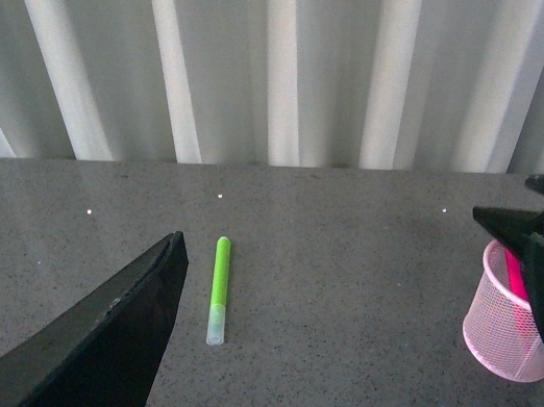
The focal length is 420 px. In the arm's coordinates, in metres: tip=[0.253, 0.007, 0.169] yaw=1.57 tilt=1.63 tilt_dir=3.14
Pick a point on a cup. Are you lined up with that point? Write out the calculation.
Cup: pixel (501, 330)
Spot straight below the gripper: below the image
Gap right in the image ≈ 0.160 m
Gap up in the image ≈ 0.170 m
Image right, in the arm's axes = (cos(yaw), sin(yaw)) = (cos(1.57), sin(1.57)) = (0.001, 1.000)
Image up, in the arm's axes = (-sin(yaw), cos(yaw)) = (-1.000, 0.001)
Move = gap right × image right + gap up × image up = 0.160 × (0.001, 1.000) + 0.170 × (-1.000, 0.001) = (-0.170, 0.160) m
New position = tip + move = (0.253, 0.007) + (-0.170, 0.160) = (0.083, 0.167) m
Length of the move = √((-0.170)² + 0.160²) = 0.233 m
Lined up (within 0.02 m)? 0.233 ≥ 0.02, so no
